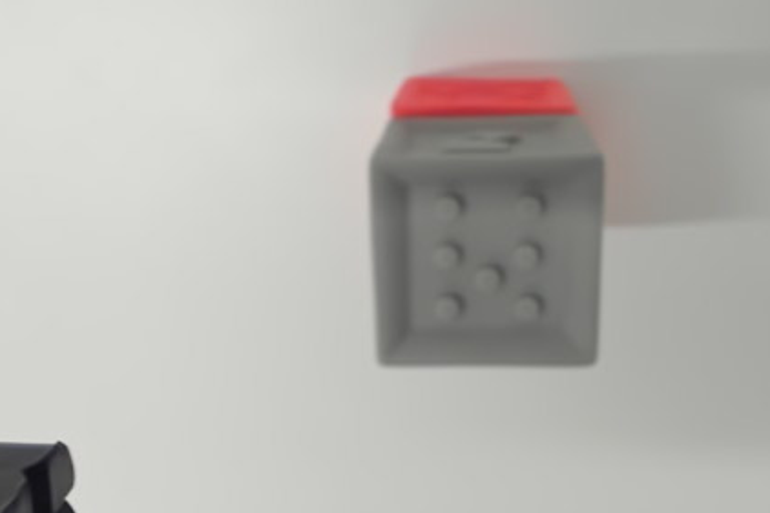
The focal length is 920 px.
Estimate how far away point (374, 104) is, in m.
0.315
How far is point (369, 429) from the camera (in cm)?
34.8
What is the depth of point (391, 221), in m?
0.219
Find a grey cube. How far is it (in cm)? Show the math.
Location: (486, 203)
Opposite edges: (373, 240), (599, 240)
Size in pixels = 599 − 373 = 226 px
Physical size ≈ 5.4 cm
Depth = focal length × physical size ÷ size in pixels = 920 × 5.4 ÷ 226 = 22.0 cm
